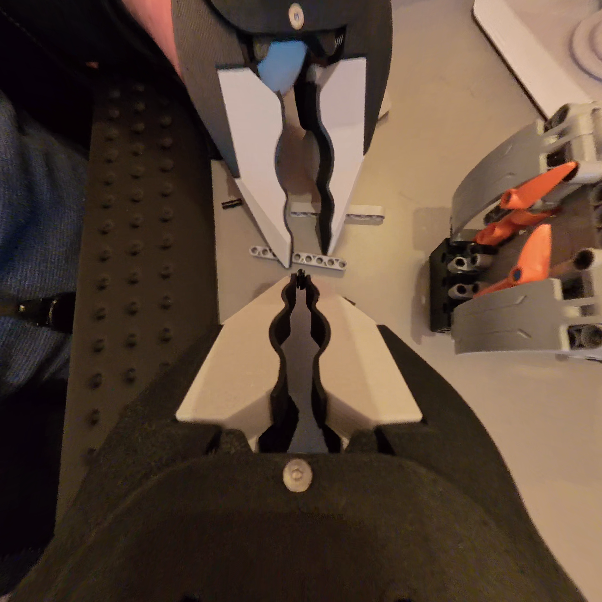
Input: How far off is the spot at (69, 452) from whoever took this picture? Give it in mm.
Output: 149
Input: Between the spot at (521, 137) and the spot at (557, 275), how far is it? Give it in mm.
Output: 59
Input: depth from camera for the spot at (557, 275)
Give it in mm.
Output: 87
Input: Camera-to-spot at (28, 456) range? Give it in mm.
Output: 157
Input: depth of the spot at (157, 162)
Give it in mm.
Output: 196
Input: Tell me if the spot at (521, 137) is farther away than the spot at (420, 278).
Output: no
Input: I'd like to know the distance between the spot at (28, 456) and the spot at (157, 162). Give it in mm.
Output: 216
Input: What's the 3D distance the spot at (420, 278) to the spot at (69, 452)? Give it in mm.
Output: 246
